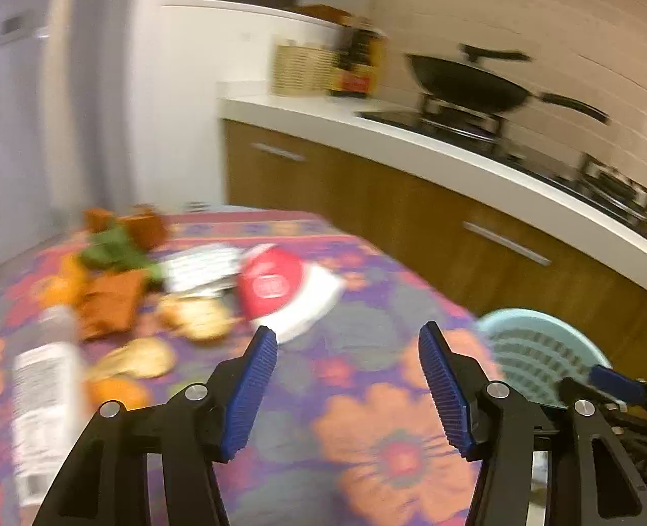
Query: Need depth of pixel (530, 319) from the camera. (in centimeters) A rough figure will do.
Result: Looks like 38cm.
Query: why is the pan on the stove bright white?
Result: it's not, the pan is black
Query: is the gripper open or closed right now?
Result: the gripper is open, with a wide gap between its fingers.
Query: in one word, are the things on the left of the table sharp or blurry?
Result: blurry
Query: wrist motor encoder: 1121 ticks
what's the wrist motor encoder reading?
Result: 1121 ticks
